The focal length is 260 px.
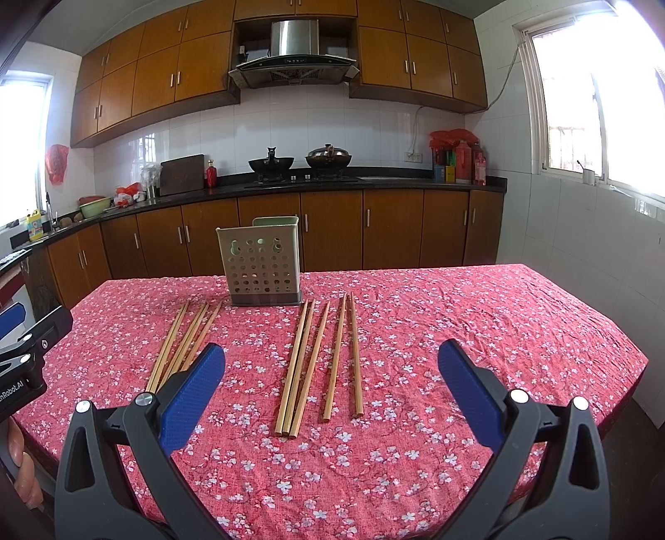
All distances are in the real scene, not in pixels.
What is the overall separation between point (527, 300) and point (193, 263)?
1.728 m

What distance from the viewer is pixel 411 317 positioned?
400mm

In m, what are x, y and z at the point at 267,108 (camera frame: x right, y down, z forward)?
(-0.517, -1.303, 1.725)

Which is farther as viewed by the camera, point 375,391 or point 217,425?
point 375,391

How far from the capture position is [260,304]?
0.441 meters

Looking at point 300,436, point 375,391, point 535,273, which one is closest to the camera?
point 300,436

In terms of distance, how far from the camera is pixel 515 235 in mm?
1580

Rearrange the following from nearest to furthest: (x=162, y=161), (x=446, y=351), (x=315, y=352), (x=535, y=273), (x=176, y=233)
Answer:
(x=446, y=351) < (x=315, y=352) < (x=535, y=273) < (x=176, y=233) < (x=162, y=161)

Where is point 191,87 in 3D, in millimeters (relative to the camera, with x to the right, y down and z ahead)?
(-984, -1273, 1250)

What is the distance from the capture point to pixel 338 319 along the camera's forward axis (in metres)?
0.402

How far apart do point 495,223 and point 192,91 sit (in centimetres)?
247.7

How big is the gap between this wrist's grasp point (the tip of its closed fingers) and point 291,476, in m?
0.150

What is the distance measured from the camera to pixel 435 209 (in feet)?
5.308

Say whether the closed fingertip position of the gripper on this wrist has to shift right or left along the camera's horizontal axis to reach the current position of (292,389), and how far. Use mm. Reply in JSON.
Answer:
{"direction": "left", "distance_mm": 45}

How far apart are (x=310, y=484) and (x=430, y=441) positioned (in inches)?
4.64

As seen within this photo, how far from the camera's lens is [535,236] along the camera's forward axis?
1.367 metres

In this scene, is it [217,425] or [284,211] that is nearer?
[217,425]

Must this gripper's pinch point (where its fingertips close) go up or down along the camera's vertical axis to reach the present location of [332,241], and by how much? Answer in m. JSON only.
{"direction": "up", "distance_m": 0.215}

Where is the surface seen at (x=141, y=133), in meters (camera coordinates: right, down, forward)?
(-1.728, -1.230, 1.588)

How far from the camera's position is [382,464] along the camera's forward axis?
176 mm

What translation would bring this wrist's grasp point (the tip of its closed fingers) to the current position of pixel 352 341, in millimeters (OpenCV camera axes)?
(27, 63, 220)

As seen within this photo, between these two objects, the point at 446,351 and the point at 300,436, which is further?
the point at 300,436

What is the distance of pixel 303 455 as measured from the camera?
0.187 metres

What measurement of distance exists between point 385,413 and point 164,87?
7.123 ft

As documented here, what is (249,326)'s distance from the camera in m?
0.382

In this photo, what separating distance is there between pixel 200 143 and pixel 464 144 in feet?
7.039

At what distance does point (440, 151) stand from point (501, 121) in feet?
2.072
